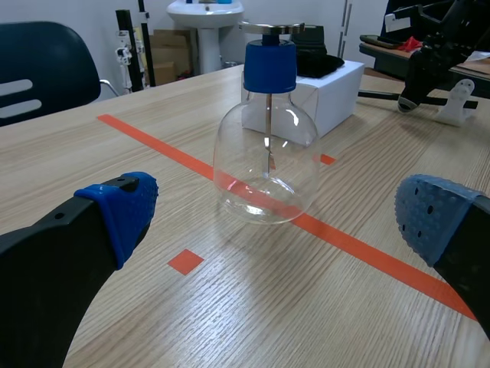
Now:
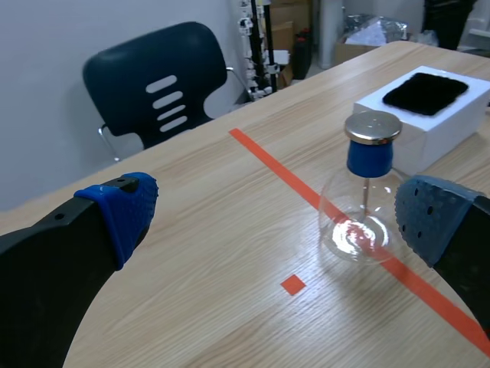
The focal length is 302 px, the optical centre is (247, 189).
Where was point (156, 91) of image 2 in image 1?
[4, 95]
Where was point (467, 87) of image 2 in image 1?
[343, 62]
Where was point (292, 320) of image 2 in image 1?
[188, 305]
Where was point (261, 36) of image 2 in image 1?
[141, 70]
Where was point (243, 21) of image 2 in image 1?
[120, 50]
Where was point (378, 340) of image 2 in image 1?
[308, 306]
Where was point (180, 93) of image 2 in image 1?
[37, 103]
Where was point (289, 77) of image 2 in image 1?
hidden
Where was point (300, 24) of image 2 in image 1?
[181, 67]
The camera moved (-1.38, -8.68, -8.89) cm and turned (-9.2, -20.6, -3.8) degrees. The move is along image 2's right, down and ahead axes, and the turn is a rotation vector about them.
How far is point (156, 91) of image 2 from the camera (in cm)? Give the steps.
Match in image 1: (4, 95)
Lens distortion: small
Corrected for the turn = (4, 95) rotated by (9.2, 20.6, 3.8) degrees = (146, 51)
Shift in y = 51 - 91 = -40 px
Pixels from centre = 51 - 189 = -138 px
Depth = (focal length * move down - pixels from centre * move ahead) / shift = (302 * (-8.68) - (-138) * (-8.89)) / (-40) = (-2621.36 - 1226.82) / (-40) = -3848.18 / (-40) = 96.2 cm
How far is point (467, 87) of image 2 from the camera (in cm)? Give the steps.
Match in image 1: (343, 62)
Lens distortion: small
Corrected for the turn = (343, 62) rotated by (9.2, 20.6, 3.8) degrees = (518, -26)
Shift in y = -26 - 87 = -113 px
Pixels from centre = -26 - 189 = -215 px
Depth = (focal length * move down - pixels from centre * move ahead) / shift = (302 * (-8.68) - (-215) * (-8.89)) / (-113) = (-2621.36 - 1911.35) / (-113) = -4532.71 / (-113) = 40.1 cm
